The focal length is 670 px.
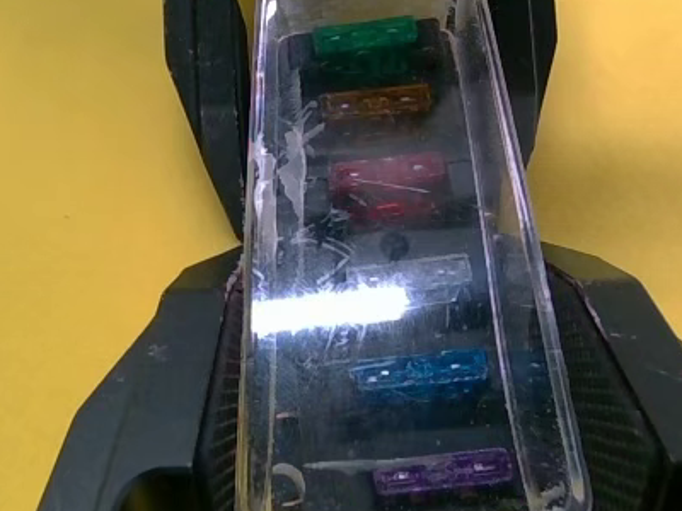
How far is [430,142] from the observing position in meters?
0.10

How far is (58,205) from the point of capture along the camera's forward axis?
14.0 cm

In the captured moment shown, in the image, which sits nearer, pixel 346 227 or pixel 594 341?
pixel 594 341

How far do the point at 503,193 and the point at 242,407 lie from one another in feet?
0.15

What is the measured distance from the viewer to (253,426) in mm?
78

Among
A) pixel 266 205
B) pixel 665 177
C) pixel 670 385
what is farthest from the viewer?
pixel 665 177

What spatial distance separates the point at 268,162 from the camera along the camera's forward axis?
3.82 inches

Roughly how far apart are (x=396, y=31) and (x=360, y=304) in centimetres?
4.8

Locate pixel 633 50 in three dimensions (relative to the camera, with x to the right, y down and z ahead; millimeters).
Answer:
(72, -51, 164)

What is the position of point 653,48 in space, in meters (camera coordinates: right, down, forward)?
(0.078, -0.052, 0.165)

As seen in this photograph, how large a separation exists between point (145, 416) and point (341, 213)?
42 mm

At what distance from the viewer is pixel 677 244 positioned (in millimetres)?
146

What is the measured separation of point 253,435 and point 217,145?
0.211 feet

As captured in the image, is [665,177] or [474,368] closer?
[474,368]

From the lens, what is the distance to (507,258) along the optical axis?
0.296 ft

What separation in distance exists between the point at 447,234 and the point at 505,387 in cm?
2.3

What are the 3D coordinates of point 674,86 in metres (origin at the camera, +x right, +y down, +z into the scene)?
(0.080, -0.041, 0.161)

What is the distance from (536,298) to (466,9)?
51 millimetres

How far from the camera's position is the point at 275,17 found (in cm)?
10.6

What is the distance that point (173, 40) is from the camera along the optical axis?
126 millimetres

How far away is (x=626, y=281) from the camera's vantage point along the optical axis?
81mm

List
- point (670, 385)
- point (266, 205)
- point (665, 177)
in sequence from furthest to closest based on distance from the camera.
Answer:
point (665, 177), point (266, 205), point (670, 385)
